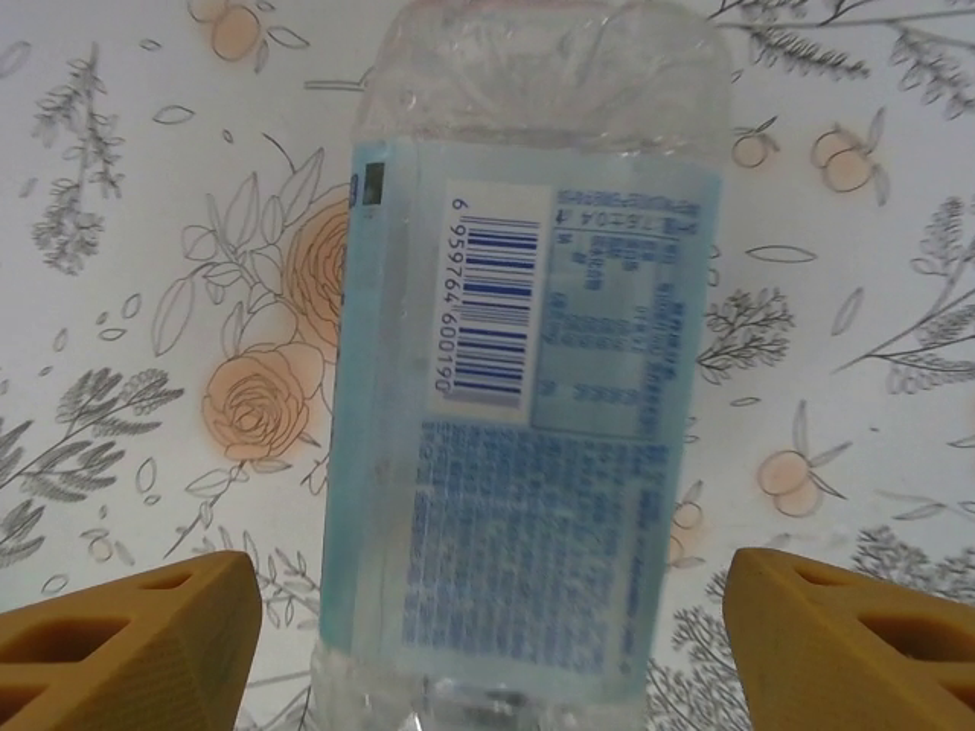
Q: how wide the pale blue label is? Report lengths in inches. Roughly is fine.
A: approximately 2 inches
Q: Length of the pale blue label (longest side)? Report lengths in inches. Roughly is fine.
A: approximately 3 inches
